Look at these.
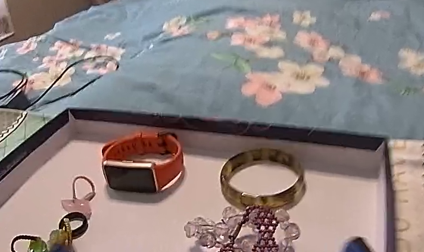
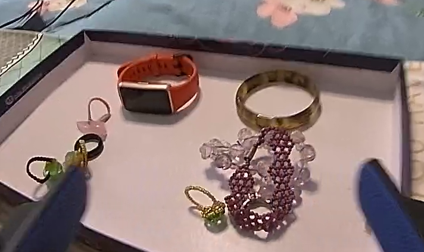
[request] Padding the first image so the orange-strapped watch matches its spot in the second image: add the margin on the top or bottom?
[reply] bottom
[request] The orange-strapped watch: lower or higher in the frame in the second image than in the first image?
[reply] higher
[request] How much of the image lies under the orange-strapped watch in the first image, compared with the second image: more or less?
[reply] less
